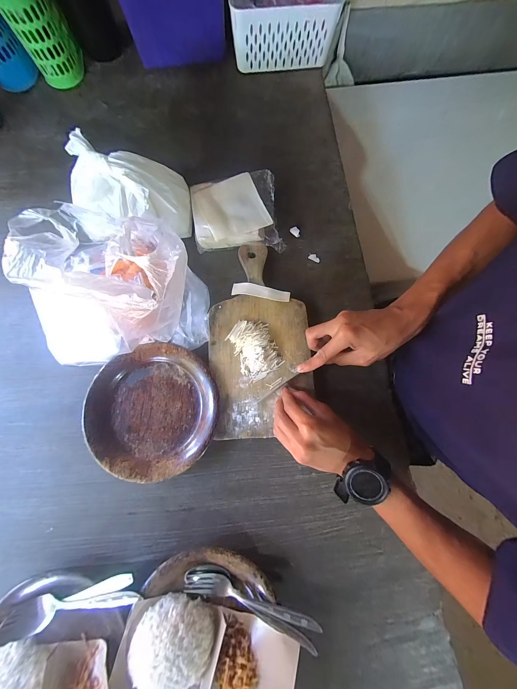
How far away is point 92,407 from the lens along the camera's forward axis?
13.92 inches

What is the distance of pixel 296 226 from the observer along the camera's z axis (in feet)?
1.439

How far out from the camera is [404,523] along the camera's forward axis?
283 millimetres

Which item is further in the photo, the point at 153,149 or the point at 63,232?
the point at 153,149

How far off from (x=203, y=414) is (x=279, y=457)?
0.430 feet

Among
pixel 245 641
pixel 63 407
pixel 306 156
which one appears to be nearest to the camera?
pixel 245 641

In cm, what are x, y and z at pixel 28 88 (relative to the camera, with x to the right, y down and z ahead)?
(-46.5, -51.9, 49.5)

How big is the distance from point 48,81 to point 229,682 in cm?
102.1

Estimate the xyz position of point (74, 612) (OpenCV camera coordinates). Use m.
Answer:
(-0.234, 0.340, 0.311)

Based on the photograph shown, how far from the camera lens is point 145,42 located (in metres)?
0.466

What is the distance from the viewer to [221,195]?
15.86 inches

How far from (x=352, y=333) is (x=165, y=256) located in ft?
0.773

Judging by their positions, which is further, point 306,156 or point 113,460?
point 306,156

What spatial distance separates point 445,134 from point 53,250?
104.6cm

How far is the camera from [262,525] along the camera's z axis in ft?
1.143

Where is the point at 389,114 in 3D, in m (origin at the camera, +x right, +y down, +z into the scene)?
(0.364, -0.638, 0.679)

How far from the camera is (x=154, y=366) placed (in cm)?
37.9

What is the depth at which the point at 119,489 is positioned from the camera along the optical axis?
1.167 feet

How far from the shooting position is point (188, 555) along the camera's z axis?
0.314m

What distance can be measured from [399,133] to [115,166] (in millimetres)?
810

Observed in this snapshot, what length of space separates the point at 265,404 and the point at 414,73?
3.030 ft

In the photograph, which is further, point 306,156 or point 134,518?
point 306,156

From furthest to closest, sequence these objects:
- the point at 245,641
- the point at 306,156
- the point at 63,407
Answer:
the point at 306,156 > the point at 63,407 > the point at 245,641
